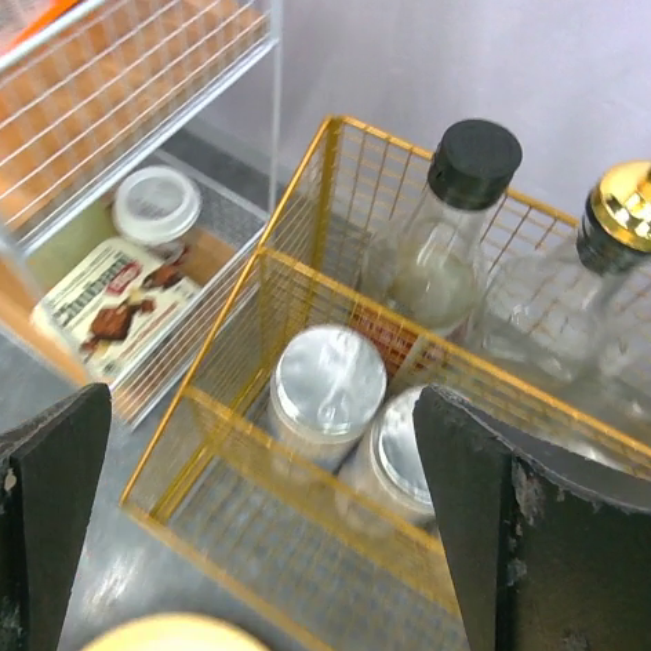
Operator: If the image is covered over from the bottom upward, is the bottle at x=422, y=269 hidden before the silver-lidded jar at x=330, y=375?
Robot: no
Operator: If a tool sits on the right side of the bottle at x=422, y=269 in the camera's view and pushes it sideways, will the bottle at x=422, y=269 move away from the gripper?
Robot: no
Operator: Compared with panning right, does panning the camera left carry less or more chance of the yellow plate at x=164, y=637 blocking the middle of the view?
Robot: more
